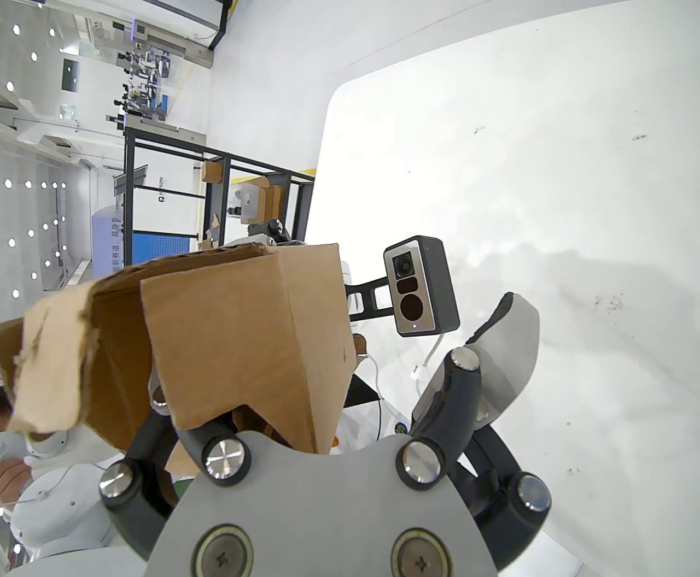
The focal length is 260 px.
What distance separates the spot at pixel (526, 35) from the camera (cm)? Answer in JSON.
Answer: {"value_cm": 29.8}
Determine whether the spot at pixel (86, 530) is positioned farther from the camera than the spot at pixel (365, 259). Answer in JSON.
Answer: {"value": false}
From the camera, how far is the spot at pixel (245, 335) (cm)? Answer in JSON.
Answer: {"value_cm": 8.1}
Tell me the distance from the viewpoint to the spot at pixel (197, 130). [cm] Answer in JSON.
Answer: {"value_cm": 420.7}
